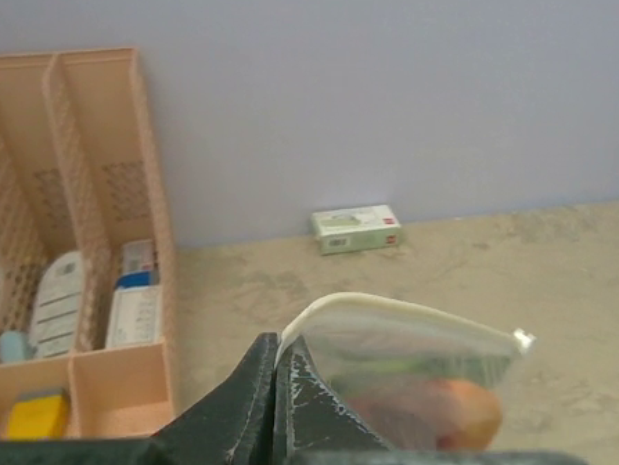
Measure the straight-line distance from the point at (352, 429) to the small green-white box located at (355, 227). About 65.0 cm
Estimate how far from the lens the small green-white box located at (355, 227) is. About 72.7 cm
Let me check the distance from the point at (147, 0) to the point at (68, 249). About 33.2 cm
